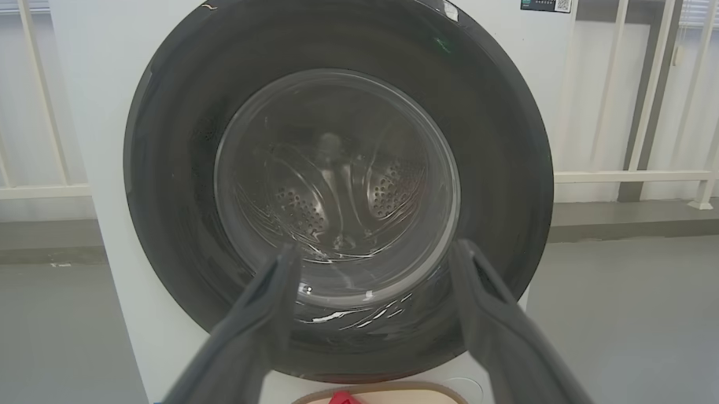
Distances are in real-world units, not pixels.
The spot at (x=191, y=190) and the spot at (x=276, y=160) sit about 4.2 in from each other.
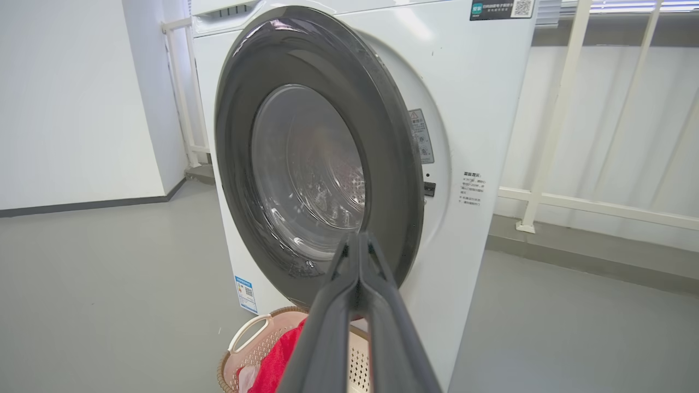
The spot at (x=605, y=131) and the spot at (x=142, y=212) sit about 84.2 in from each other.
